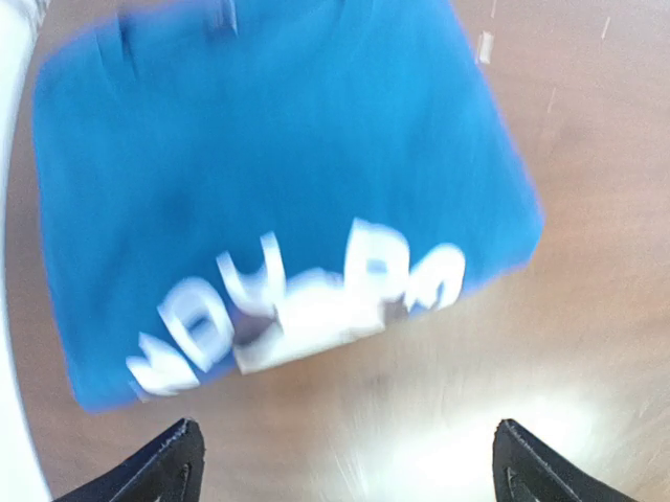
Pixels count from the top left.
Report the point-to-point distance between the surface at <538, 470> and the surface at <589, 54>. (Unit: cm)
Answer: roughly 25.5 centimeters
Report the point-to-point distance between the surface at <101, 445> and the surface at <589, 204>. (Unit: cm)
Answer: roughly 32.9 centimeters
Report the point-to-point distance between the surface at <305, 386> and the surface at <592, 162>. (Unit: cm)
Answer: roughly 20.8 centimeters
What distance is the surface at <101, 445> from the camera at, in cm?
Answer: It's roughly 16.2 centimeters from the lens.
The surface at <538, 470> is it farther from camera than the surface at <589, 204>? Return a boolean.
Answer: False
